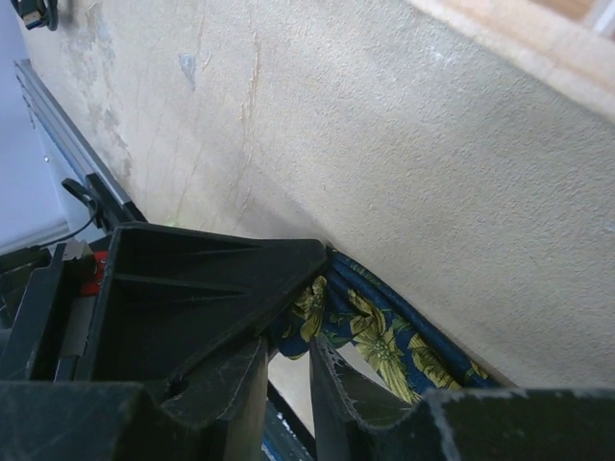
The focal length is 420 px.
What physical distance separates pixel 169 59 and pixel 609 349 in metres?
0.221

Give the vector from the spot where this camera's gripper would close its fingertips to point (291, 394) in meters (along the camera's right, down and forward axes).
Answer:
(-0.003, 0.071, 0.131)

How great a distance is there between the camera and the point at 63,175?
55.9cm

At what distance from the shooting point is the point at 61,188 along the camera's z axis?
0.618m

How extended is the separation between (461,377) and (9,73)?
592 mm

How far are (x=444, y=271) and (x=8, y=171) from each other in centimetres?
65.1

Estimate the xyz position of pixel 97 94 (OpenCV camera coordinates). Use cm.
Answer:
(-17.0, -11.0, 33.0)

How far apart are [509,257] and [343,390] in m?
0.063

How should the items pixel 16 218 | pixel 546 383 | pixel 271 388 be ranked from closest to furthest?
1. pixel 546 383
2. pixel 271 388
3. pixel 16 218

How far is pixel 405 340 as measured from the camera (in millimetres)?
154

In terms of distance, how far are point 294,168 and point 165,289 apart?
2.80 inches

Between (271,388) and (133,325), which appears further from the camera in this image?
(271,388)

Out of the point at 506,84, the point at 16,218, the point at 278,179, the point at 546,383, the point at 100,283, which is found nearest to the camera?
the point at 506,84

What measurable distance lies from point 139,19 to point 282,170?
0.421ft

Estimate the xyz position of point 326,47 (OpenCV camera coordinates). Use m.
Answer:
(0.006, -0.059, 0.136)

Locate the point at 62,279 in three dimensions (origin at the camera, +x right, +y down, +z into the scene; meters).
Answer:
(-0.082, 0.016, 0.136)

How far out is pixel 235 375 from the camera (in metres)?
0.096

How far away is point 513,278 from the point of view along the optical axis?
0.119 m

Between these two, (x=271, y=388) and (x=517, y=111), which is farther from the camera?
(x=271, y=388)

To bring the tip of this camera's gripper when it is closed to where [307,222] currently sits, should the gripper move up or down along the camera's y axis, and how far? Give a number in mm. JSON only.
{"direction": "up", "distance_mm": 41}

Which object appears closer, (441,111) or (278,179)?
(441,111)

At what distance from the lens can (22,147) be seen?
1.856ft

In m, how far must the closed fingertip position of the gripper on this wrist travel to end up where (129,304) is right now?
0.057

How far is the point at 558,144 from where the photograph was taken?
0.097 m

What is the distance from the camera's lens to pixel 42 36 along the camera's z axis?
1.273 ft

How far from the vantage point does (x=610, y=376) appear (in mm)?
110

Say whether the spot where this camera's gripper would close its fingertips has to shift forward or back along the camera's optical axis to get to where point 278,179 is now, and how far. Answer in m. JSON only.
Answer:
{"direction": "forward", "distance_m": 0.042}
